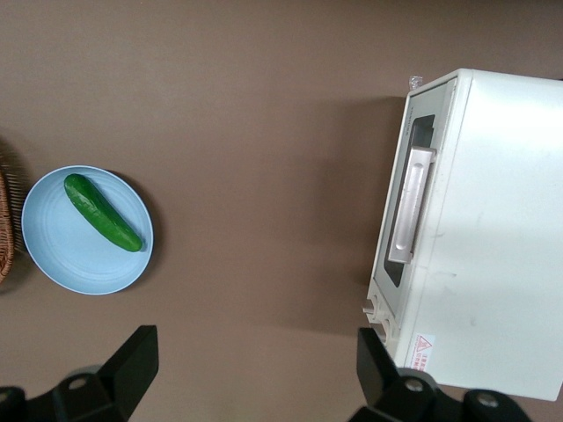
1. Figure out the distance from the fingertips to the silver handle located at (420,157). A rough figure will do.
29 centimeters
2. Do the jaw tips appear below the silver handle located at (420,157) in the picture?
yes
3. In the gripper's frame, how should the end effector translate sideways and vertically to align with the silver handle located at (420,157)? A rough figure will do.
16 centimeters right and 8 centimeters up
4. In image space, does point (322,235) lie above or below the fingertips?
above
